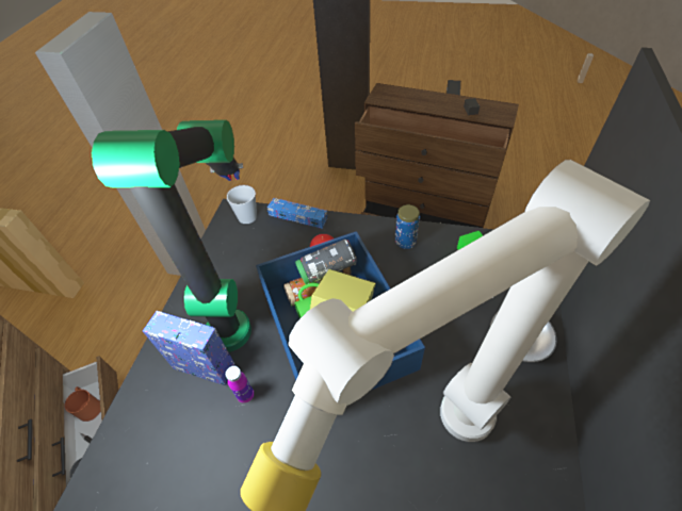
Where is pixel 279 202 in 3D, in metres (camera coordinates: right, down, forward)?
(-0.205, -0.177, 1.453)

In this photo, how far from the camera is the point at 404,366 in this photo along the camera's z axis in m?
1.041

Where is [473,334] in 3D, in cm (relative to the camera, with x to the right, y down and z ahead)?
(35.2, 21.1, 115.1)

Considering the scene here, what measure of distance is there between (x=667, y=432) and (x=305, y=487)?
1.823 feet

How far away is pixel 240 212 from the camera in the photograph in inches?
55.11

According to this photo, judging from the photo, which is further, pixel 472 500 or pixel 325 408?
pixel 472 500

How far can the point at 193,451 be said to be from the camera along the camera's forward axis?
998 millimetres

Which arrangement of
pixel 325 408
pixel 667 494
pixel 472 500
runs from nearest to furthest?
pixel 325 408, pixel 667 494, pixel 472 500

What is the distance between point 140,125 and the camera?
196.7 cm

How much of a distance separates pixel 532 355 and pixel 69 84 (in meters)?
1.803

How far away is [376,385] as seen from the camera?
3.484 ft

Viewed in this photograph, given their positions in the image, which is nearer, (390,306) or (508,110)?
(390,306)

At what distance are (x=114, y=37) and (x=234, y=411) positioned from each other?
157.7cm

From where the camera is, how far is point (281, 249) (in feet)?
4.502

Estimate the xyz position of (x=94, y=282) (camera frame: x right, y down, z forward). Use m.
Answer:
(-1.435, 0.158, 2.521)

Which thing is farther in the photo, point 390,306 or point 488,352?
point 488,352

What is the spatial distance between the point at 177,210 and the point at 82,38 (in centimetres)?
125.4

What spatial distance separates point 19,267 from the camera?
229.2cm

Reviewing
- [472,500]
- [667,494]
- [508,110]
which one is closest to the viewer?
[667,494]

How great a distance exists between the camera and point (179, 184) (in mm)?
2346

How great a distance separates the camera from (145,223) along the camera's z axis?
7.167ft

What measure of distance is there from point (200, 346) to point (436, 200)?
5.744 feet

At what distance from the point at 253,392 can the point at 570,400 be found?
763mm
